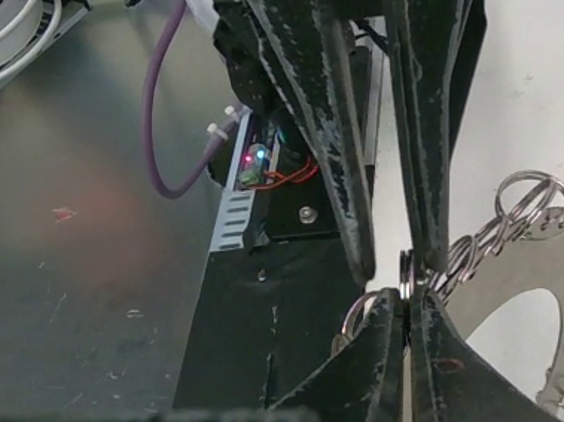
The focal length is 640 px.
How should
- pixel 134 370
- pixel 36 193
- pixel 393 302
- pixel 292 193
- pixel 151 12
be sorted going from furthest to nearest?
pixel 151 12 > pixel 36 193 > pixel 292 193 > pixel 134 370 > pixel 393 302

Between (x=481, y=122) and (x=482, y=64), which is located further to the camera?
(x=482, y=64)

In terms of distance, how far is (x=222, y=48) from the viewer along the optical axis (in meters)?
0.44

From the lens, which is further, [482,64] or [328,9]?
[482,64]

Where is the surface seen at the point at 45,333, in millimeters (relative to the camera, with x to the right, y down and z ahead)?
(-173, 93, 523)

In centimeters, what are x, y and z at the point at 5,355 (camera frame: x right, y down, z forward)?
(-20.1, 10.9, 52.5)

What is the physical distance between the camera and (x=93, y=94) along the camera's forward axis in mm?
686

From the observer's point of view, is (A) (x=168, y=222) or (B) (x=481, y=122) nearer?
(B) (x=481, y=122)

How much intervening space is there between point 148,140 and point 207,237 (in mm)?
131

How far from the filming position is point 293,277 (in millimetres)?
464

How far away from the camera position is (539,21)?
1.705ft

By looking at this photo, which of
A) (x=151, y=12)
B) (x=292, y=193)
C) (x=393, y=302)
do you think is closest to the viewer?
(x=393, y=302)

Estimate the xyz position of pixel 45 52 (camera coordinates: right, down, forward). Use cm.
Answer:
(-24.9, -17.1, 76.1)

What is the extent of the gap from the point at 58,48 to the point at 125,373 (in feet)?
1.39

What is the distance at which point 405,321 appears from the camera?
11.9 centimetres

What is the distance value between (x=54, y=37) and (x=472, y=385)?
725 mm

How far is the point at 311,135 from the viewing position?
5.52 inches

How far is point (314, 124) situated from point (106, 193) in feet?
1.57

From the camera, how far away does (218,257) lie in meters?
0.50

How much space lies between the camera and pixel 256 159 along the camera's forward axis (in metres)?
0.54

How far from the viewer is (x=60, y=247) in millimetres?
573

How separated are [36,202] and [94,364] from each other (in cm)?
19.2

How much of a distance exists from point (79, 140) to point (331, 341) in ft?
1.14
